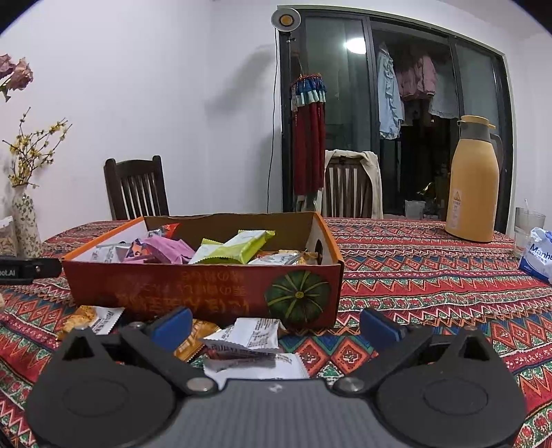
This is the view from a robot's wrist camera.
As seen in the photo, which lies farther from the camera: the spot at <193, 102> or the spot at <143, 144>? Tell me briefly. The spot at <193, 102> sits farther back.
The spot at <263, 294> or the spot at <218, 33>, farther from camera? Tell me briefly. Probably the spot at <218, 33>.
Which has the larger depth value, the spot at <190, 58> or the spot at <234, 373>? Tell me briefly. I think the spot at <190, 58>.
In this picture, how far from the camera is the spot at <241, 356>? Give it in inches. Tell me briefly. About 7.2 in.
